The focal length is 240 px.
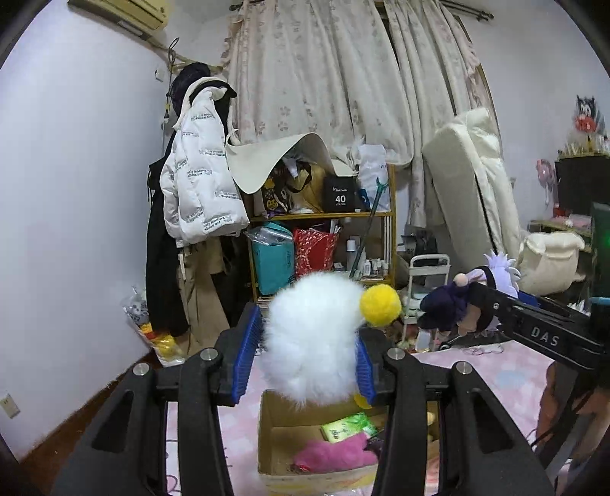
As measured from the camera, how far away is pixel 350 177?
1036mm

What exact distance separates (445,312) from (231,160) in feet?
3.207

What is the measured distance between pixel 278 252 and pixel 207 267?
1.165 ft

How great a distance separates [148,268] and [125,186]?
44.7 centimetres

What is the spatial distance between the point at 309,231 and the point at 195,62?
141.5 cm

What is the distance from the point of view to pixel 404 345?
1035 millimetres

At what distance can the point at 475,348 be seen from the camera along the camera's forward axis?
1.550 ft

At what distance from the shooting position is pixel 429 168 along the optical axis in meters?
1.086

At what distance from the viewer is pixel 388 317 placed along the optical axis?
83 millimetres

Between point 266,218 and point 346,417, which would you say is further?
point 266,218

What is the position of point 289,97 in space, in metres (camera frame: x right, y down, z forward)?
(-0.070, -0.895, 1.194)

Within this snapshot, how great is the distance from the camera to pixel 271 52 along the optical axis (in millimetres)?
1089

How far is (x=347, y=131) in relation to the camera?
123.2 cm

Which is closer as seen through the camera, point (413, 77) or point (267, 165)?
point (267, 165)

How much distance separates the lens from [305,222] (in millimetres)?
1102

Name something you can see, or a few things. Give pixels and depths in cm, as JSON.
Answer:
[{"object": "white puffer jacket", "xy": [200, 179], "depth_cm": 76.2}]

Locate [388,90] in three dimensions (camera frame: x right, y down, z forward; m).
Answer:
(0.493, -0.892, 1.049)

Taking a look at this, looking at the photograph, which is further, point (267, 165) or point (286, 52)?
point (286, 52)
